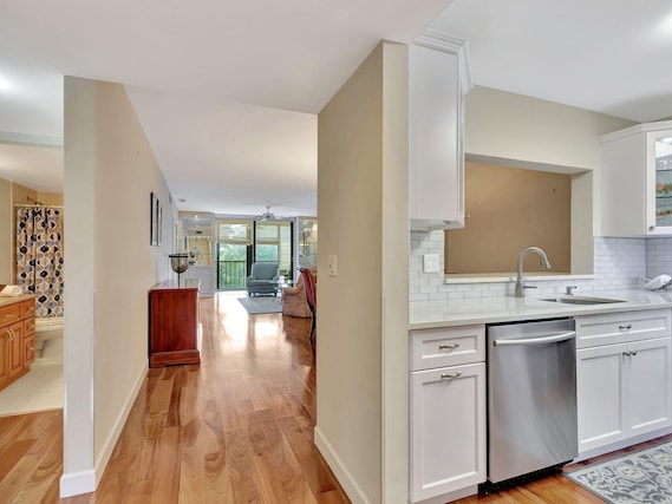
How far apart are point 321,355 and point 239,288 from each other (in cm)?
907

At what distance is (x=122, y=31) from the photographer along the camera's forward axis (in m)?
1.43

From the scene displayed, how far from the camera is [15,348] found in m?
3.27

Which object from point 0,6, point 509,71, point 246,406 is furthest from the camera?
point 246,406

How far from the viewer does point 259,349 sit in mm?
4317

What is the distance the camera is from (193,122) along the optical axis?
2997mm

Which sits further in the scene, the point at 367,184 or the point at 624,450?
the point at 624,450

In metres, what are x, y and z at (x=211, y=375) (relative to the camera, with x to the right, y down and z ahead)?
(-1.21, 1.21, 3.40)

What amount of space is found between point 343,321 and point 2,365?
324 centimetres

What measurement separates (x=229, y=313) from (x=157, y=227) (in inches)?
120

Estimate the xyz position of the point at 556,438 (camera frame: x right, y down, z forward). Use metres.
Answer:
(1.15, 0.98, 1.80)

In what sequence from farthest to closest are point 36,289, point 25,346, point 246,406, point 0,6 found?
point 36,289
point 25,346
point 246,406
point 0,6

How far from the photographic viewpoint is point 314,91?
1941 mm

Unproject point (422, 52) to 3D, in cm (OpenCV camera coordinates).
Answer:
(42, -98, 170)

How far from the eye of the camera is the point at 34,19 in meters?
1.37

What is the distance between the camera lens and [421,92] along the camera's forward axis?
1679 mm

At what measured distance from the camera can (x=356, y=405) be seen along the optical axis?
5.55 feet

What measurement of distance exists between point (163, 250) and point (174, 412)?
3.55 meters

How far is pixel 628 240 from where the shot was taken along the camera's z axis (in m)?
2.96

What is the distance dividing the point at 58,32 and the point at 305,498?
92.5 inches

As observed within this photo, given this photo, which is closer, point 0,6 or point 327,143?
point 0,6

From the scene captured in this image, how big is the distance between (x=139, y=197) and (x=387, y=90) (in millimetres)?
2552

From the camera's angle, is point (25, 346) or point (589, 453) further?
point (25, 346)
